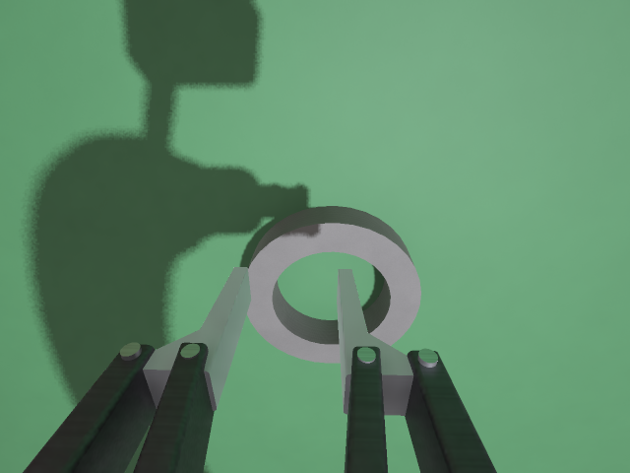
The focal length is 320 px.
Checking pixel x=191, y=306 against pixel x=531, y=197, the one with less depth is pixel x=531, y=197.
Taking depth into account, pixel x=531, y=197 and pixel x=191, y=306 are 242 millimeters apart.
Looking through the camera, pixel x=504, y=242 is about 211 millimeters away.
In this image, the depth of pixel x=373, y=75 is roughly 166 millimeters.
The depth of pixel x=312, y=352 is 231 millimeters.
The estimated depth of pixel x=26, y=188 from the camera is 202 millimeters.
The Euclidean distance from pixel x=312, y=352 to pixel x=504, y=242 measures 149 millimeters.
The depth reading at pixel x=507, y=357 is 261 millimeters.
